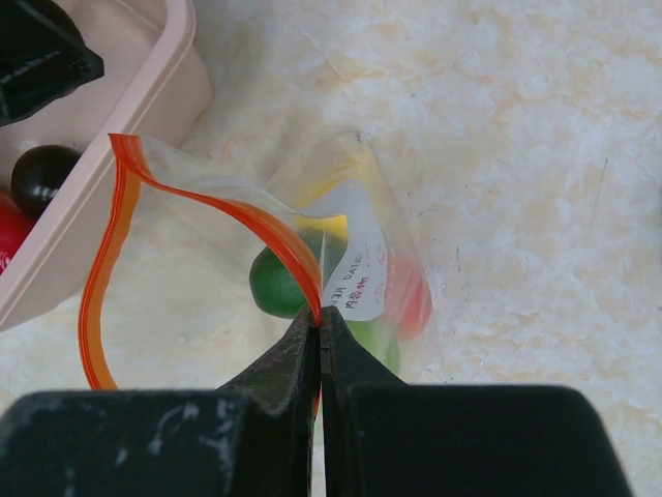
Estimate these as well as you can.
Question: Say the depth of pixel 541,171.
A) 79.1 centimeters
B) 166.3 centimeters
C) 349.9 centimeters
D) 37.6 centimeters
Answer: D

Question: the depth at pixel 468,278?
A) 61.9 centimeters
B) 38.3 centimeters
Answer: B

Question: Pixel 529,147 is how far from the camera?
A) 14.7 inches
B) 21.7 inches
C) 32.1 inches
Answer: A

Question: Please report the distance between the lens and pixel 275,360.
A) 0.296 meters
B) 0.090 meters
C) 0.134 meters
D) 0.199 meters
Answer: B

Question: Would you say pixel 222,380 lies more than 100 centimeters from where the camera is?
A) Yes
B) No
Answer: B

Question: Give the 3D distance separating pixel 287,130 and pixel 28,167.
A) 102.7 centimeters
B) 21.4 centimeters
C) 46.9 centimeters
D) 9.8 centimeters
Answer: B

